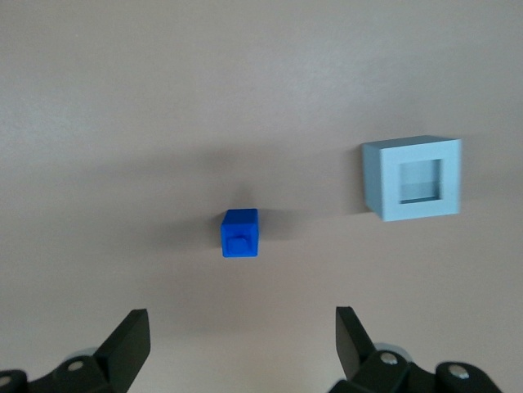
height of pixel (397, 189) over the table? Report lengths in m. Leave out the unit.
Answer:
0.08
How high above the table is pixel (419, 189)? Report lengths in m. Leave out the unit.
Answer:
0.06
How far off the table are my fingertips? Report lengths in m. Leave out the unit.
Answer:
0.31
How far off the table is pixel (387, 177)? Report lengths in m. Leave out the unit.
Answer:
0.08
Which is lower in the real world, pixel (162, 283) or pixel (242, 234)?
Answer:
pixel (162, 283)
